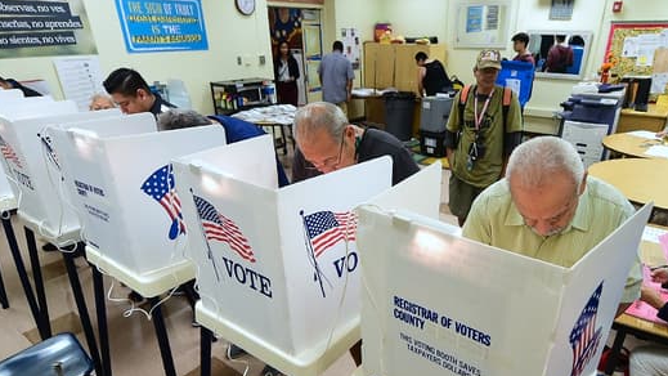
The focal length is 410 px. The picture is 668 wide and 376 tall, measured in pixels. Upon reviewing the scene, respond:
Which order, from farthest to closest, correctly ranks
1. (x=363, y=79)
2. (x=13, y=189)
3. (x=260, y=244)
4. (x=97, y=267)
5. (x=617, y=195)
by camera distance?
(x=363, y=79) > (x=13, y=189) > (x=97, y=267) > (x=617, y=195) > (x=260, y=244)

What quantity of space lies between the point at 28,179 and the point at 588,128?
4824 mm

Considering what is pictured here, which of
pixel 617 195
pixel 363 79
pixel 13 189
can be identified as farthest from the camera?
pixel 363 79

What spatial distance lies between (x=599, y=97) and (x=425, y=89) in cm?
264

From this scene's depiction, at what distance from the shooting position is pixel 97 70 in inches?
192

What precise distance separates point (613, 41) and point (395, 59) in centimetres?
343

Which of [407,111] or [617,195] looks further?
[407,111]

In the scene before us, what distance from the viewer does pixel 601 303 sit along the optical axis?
70 cm

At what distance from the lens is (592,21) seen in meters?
5.68

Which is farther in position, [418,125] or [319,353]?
[418,125]

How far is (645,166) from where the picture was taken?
2866mm

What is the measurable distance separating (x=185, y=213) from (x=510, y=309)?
2.96 feet

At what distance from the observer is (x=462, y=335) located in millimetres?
658

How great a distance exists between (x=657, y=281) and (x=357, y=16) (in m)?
7.04

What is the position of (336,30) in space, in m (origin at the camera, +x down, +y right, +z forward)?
(-2.66, 0.11, 7.33)

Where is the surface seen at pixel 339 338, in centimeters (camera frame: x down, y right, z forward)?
(42, 2, 110)

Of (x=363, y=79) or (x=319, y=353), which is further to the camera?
(x=363, y=79)

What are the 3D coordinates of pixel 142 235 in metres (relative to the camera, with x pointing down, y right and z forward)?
(0.16, -0.60, 1.40)

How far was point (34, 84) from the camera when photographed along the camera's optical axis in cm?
448

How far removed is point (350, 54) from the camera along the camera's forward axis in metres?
7.73

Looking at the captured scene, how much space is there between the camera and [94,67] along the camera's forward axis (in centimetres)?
486

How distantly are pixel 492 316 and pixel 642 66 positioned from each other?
660 centimetres

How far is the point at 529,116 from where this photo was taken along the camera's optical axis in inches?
258
